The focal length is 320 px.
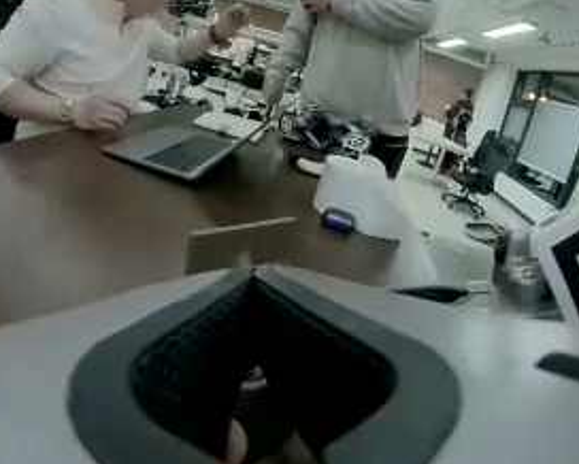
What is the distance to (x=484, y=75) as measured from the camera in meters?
4.844

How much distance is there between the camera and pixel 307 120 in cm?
104.9

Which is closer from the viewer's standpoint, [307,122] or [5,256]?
[5,256]

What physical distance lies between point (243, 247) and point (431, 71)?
5.929 meters

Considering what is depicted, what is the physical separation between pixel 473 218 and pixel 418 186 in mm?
1003

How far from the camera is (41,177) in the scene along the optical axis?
0.428 metres

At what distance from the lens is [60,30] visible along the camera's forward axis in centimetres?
53.5

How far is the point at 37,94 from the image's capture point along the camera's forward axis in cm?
54.9

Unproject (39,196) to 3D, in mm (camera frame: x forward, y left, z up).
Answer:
(388, 354, 26)

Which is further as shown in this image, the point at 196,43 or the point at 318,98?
the point at 318,98

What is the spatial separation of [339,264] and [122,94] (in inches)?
28.69

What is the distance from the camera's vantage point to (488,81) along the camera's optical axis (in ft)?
16.017

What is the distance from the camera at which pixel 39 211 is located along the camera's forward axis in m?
0.364

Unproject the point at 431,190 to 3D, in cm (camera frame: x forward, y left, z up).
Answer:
(490.0, -219.6, 54.9)

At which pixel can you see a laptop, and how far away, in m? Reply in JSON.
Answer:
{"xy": [188, 147], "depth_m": 0.710}

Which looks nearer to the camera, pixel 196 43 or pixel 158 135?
pixel 158 135

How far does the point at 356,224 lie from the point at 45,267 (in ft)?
1.633

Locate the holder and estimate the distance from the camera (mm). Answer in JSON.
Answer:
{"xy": [239, 245], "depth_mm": 212}

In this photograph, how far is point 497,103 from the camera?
5.032 m
